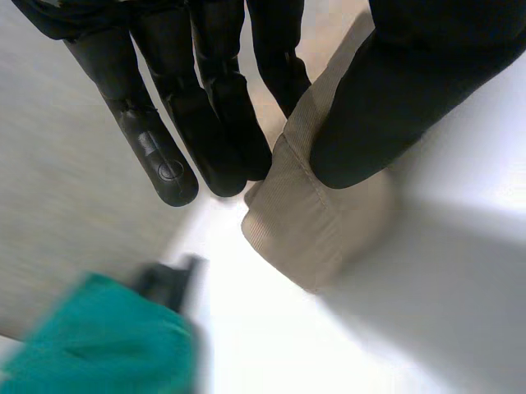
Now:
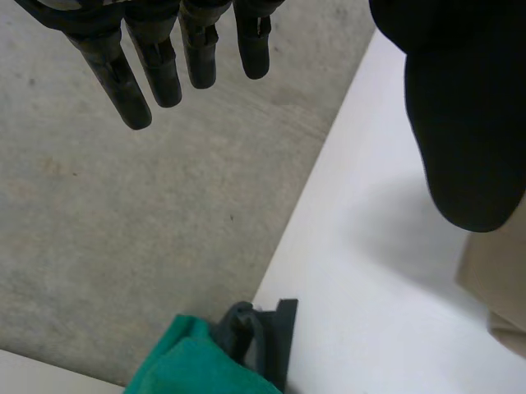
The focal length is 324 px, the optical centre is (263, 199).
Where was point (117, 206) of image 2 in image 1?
[37, 162]
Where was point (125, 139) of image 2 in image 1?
[53, 97]
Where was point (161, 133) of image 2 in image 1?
[92, 98]
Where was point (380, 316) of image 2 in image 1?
[261, 260]
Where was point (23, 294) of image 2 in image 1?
out of view
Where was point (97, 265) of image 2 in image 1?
[6, 218]
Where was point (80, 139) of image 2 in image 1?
[1, 89]
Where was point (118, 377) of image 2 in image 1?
[16, 333]
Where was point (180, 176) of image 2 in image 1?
[106, 143]
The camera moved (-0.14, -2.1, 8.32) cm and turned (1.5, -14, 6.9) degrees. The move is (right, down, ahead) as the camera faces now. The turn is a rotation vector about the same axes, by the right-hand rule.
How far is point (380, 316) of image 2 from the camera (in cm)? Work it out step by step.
Same point in image 1: (261, 260)
Lens distortion: small
Without the rotation = (261, 260) rotated by (-1.5, 14, -6.9) degrees = (350, 266)
Disparity in y = 266 − 316 = -50 px
Pixels from centre = 266 − 199 = 67 px
Depth = (focal length × move down − pixels from centre × move ahead) / disparity = (324 × (-2.1) − 67 × 8.32) / (-50) = (-680.4 − 557.44) / (-50) = -1237.84 / (-50) = 24.8 cm
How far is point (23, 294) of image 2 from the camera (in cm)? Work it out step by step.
Same point in image 1: out of view, so can't triangulate
Depth ≈ 54.8 cm
